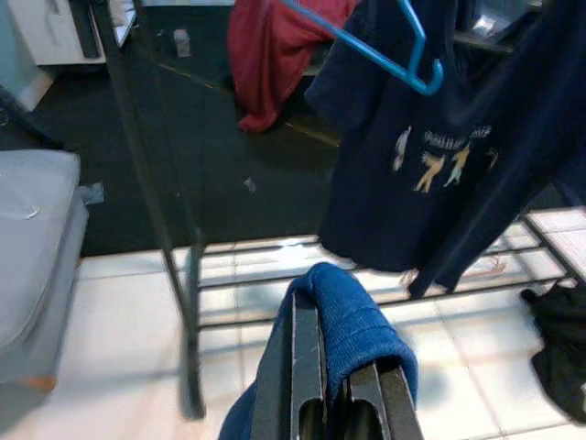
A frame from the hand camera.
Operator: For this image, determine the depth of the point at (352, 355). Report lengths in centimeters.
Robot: 7
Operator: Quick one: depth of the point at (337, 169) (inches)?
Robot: 27
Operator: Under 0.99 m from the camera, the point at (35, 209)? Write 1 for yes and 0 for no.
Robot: 1
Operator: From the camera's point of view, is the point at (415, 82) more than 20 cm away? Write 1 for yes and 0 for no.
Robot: 1
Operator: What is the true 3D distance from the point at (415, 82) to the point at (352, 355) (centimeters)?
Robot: 46
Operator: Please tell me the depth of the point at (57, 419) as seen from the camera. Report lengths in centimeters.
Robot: 82
